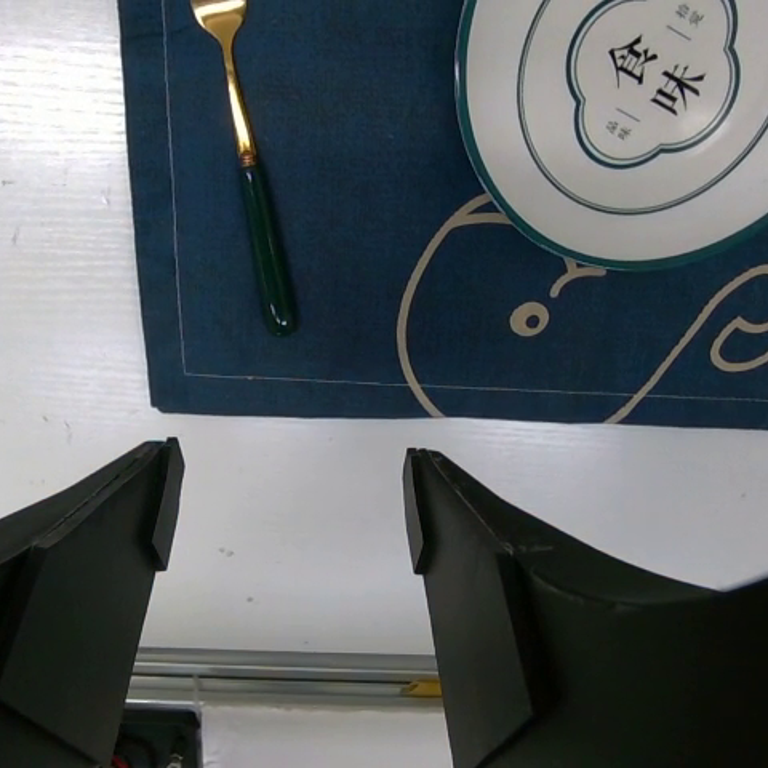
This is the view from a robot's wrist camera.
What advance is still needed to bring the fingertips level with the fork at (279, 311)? About 14.7 centimeters
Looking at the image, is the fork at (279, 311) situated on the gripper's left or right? Left
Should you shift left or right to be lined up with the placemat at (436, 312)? Right
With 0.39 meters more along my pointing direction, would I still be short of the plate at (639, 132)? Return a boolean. False
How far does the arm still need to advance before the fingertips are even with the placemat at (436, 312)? About 15.1 centimeters
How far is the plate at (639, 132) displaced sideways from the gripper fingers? 15.1 centimeters to the right
